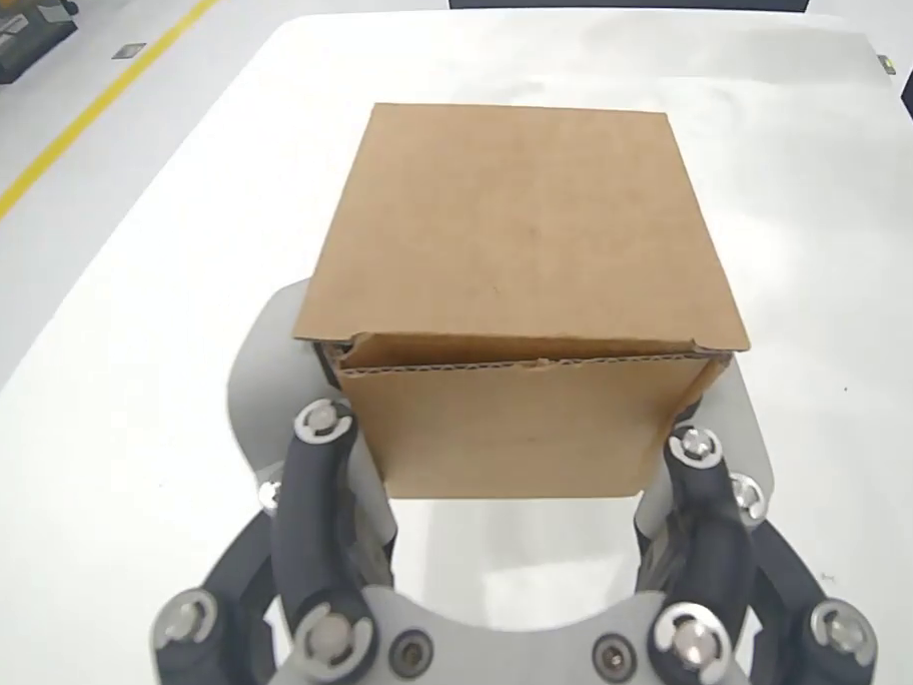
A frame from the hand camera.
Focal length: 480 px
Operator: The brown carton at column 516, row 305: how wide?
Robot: Approximately 8.4 centimeters.
